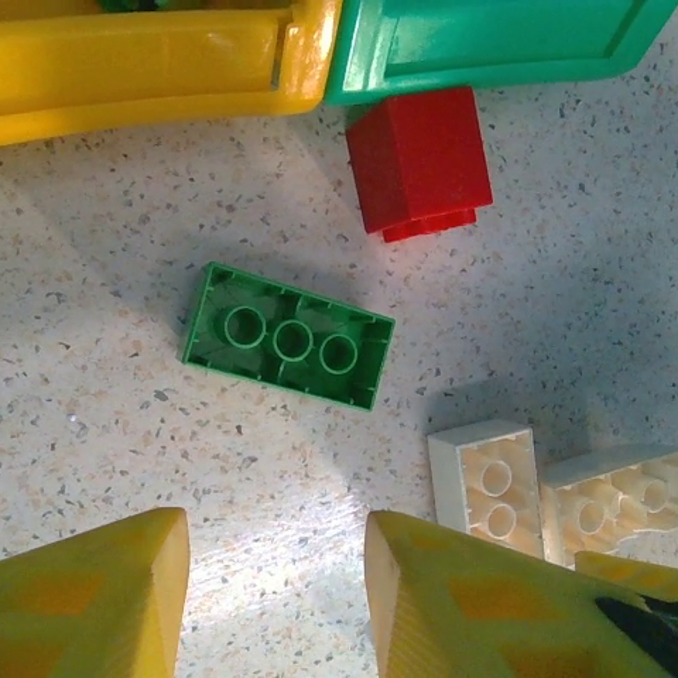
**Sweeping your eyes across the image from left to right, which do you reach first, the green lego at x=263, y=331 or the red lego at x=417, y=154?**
the green lego

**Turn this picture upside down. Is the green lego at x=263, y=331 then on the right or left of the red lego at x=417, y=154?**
right

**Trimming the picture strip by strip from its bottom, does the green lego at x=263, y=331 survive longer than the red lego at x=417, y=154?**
no

